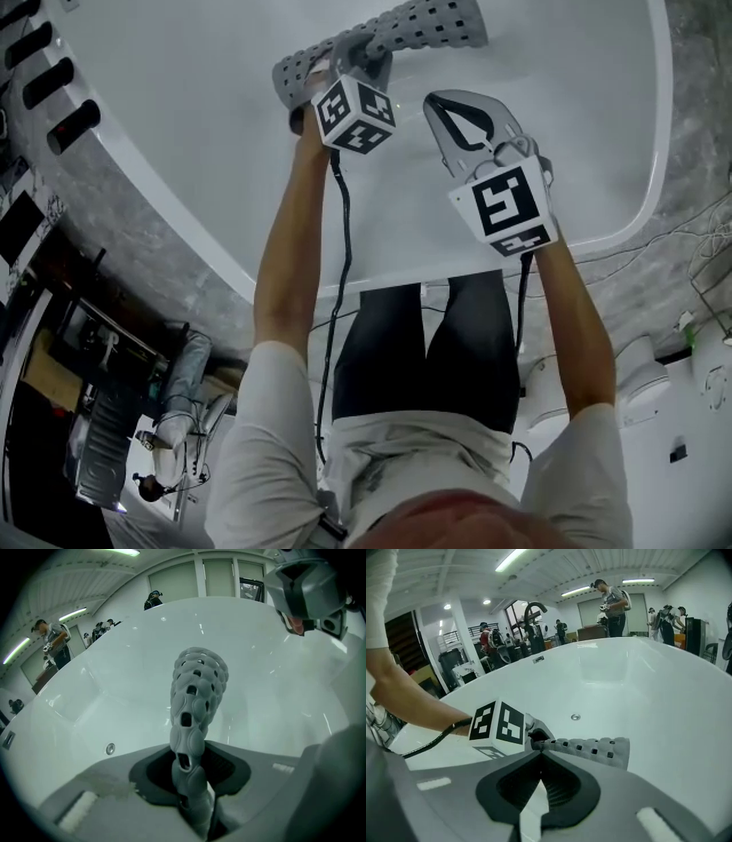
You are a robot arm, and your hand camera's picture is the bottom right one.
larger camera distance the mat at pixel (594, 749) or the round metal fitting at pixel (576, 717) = the round metal fitting
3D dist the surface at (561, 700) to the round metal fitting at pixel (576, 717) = 20.3 centimetres
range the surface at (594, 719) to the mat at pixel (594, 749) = 53.0 centimetres
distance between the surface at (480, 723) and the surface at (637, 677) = 109.4 centimetres
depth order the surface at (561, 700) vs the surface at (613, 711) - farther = the surface at (561, 700)
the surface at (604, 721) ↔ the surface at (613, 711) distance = 11.7 centimetres
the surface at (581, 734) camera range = 58.1 centimetres
